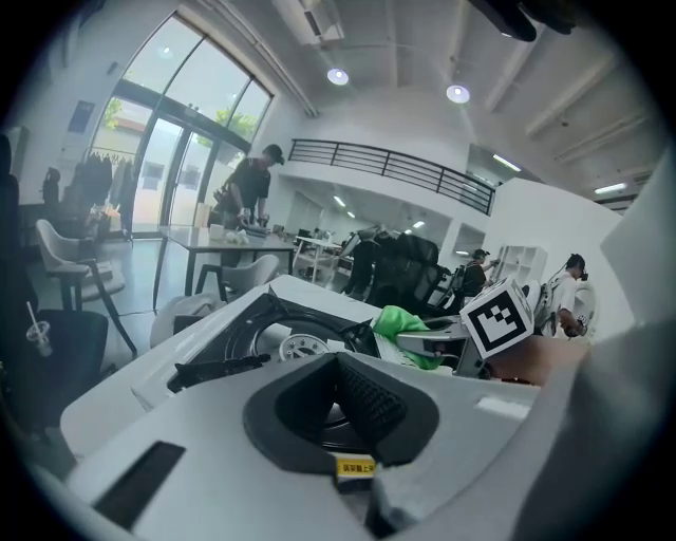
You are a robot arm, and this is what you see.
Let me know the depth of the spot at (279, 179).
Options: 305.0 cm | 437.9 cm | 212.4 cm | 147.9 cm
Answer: 437.9 cm
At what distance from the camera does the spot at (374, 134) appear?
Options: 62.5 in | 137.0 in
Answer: 137.0 in
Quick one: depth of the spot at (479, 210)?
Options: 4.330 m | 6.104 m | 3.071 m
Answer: 3.071 m
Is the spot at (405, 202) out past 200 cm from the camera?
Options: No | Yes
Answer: Yes
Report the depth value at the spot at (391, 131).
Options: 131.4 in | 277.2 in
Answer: 131.4 in
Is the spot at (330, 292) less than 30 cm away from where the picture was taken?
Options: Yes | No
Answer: No
